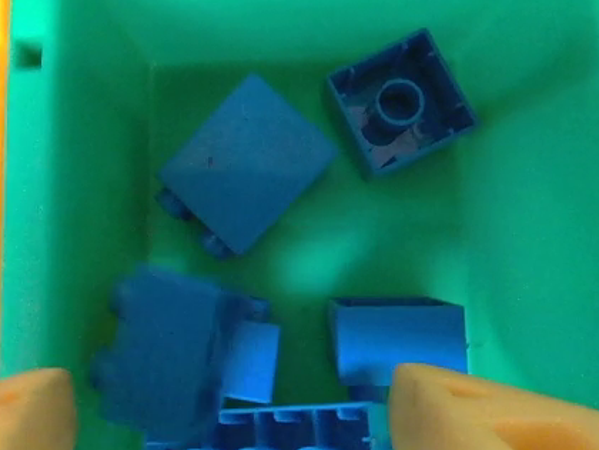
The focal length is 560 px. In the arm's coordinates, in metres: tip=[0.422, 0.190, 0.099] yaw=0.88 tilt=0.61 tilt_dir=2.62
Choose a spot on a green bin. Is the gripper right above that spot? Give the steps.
Green bin: pixel (36, 123)
Going straight down, the gripper lands at: (252, 351)
Offset right in the picture ≈ -0.037 m
Offset up in the picture ≈ 0.048 m
Picture right, in the arm's axes = (cos(yaw), sin(yaw)) = (cos(0.88), sin(0.88)) = (0.637, 0.771)
Picture up, in the arm's axes = (-sin(yaw), cos(yaw)) = (-0.771, 0.637)
Move = offset right · picture right + offset up · picture up = -0.037 · (0.637, 0.771) + 0.048 · (-0.771, 0.637) = (-0.061, 0.002) m
Goal = tip + move = (0.422, 0.190) + (-0.061, 0.002) = (0.361, 0.192) m
Distance to move = √((-0.061)² + 0.002²) = 0.061 m
Lined up (within 0.02 m)? 0.061 ≥ 0.02, so no
